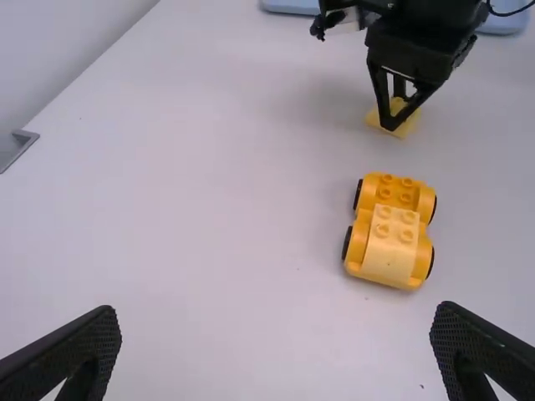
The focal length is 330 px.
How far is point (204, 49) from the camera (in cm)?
44.5
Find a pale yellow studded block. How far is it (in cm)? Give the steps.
Pixel: (390, 238)
Edge pixels: (383, 283), (401, 209)
Size in the image = sqrt((401 - 383)^2 + (283 - 209)^2) = 76 px
Real size: about 5.3 cm
Distance from the camera = focal length * real size / size in the image = 330 * 5.3 / 76 = 23.0 cm
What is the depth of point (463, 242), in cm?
25.9
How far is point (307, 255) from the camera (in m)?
0.259
